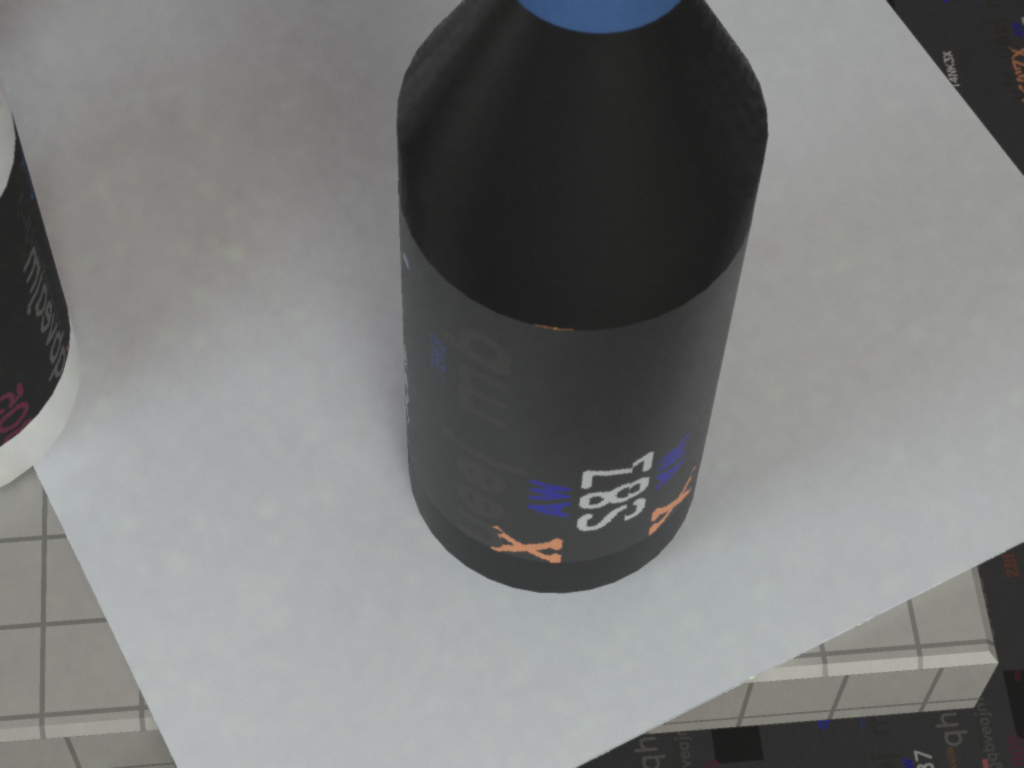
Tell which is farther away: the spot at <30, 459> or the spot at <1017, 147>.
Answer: the spot at <1017, 147>
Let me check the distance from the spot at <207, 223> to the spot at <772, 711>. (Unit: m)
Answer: 0.167 m
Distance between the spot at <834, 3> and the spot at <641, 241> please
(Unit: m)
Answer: 0.209 m
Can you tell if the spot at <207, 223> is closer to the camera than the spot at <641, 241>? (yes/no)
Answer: no
